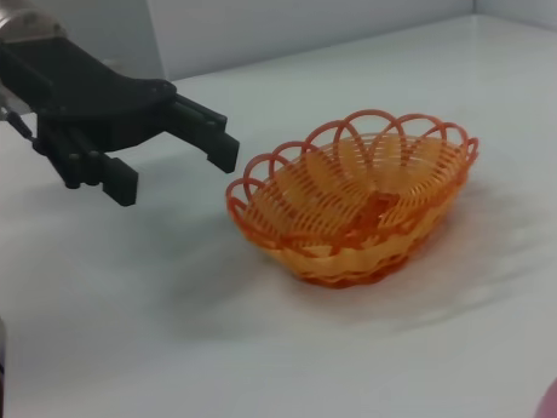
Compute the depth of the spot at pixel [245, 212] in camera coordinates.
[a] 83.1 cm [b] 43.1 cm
b

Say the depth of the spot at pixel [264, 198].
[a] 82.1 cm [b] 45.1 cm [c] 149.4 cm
b

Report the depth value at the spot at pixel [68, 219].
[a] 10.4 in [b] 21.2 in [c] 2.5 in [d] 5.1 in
b

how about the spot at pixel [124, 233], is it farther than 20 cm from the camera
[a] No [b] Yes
b

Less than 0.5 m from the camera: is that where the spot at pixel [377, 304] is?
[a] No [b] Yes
b

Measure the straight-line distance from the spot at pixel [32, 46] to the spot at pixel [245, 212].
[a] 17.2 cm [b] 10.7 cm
a

